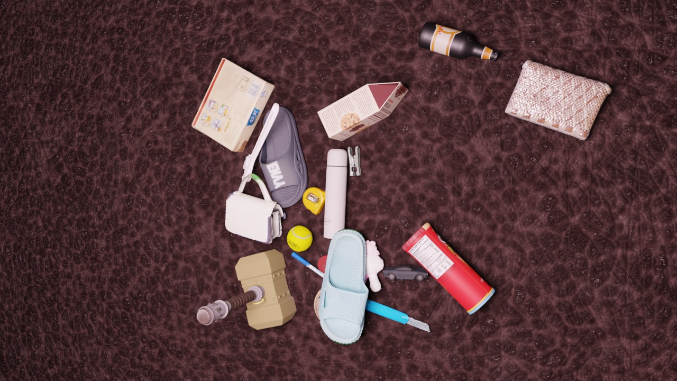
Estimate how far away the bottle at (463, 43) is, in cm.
111.3
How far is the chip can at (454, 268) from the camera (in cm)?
112.0
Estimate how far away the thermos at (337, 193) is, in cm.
122.3
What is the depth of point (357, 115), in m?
1.136
